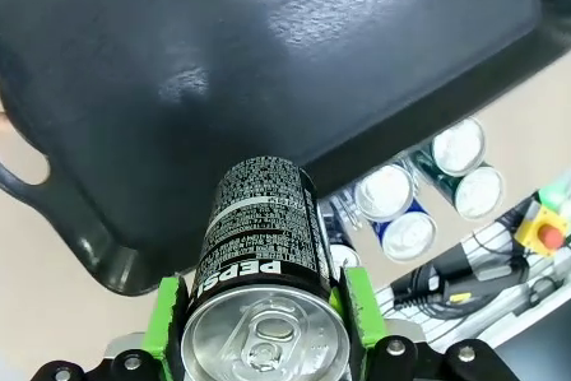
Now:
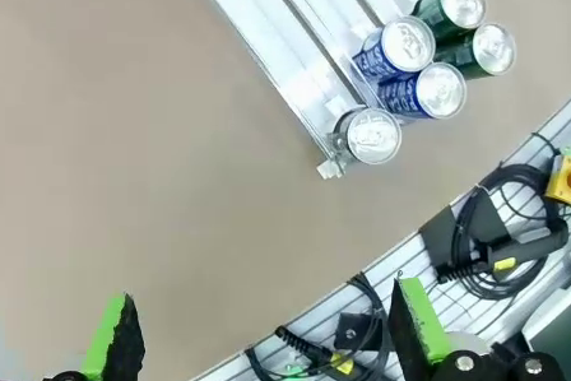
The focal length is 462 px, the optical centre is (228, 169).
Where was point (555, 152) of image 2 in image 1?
[535, 197]
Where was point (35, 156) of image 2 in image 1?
[2, 212]
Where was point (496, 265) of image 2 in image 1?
[451, 298]
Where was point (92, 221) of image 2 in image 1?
[63, 272]
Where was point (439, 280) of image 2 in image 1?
[394, 305]
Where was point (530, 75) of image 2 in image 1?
[520, 155]
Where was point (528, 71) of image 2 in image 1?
[519, 151]
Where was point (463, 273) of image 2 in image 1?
[418, 302]
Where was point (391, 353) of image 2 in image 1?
[343, 355]
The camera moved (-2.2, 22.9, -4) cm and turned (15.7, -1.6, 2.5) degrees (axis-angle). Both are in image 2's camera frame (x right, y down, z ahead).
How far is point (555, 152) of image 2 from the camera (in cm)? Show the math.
Same point in image 1: (535, 197)
Lens distortion: too large to triangulate
Depth by eye ≈ 67.1 cm
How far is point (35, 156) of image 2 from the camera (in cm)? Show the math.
Same point in image 1: (2, 212)
Lens distortion: too large to triangulate
Depth by eye ≈ 54.9 cm
